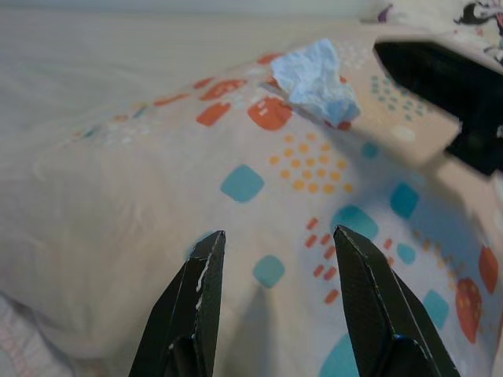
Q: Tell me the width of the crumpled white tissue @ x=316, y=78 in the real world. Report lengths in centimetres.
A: Probably around 4.1 cm.
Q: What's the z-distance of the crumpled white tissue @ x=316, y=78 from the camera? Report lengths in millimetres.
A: Somewhere near 242 mm.
